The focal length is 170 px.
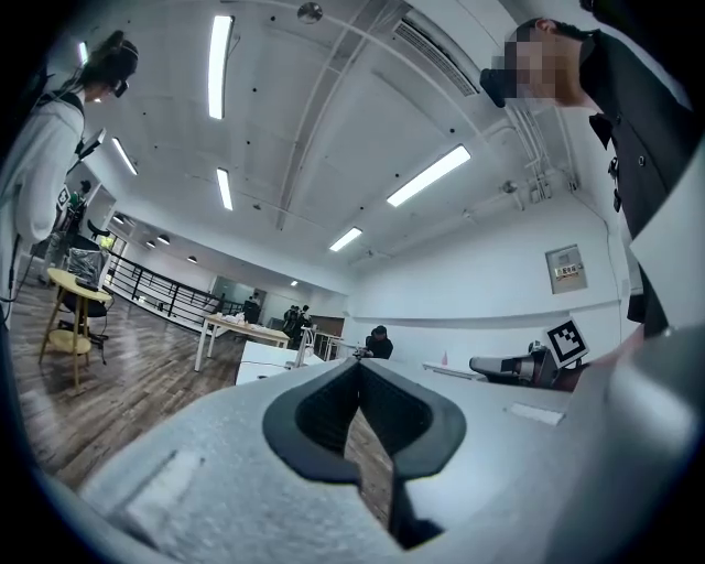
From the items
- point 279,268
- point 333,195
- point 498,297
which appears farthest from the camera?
point 279,268

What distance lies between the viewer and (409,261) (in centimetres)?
372.2

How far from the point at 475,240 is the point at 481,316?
50.22 inches

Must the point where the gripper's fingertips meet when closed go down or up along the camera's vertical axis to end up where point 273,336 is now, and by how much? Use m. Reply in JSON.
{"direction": "down", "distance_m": 0.789}

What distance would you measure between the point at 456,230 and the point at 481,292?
1.301m

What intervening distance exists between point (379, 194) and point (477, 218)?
180.0 centimetres

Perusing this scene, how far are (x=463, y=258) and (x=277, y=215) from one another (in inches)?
170.69

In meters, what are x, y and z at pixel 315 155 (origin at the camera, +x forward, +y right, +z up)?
(2.342, -0.656, 1.990)

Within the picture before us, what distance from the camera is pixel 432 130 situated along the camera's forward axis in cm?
160.5

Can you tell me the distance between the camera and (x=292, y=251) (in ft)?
15.426

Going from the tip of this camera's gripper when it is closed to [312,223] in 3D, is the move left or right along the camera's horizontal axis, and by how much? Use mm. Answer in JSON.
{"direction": "left", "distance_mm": 914}

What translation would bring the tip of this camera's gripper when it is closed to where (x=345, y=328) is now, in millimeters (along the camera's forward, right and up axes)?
(5220, -344, -1676)

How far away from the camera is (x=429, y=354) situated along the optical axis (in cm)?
262.9

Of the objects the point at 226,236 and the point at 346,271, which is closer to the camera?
the point at 226,236

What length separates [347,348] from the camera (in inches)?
134.45

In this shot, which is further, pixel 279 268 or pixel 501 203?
pixel 279 268

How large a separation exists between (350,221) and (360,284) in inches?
85.01

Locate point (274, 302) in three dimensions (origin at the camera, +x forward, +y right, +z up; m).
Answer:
(5.517, -2.863, -0.918)

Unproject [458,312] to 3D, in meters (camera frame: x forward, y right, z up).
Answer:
(2.386, 1.656, -0.575)

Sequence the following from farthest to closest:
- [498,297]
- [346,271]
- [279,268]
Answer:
1. [346,271]
2. [279,268]
3. [498,297]

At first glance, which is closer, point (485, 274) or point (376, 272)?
point (485, 274)

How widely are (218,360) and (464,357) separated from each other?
12.939ft

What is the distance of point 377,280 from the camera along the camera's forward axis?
4.567 meters

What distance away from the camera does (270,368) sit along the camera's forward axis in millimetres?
736

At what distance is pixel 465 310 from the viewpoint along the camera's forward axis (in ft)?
7.561

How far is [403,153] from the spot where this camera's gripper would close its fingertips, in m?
2.740

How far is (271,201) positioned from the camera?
374.8cm
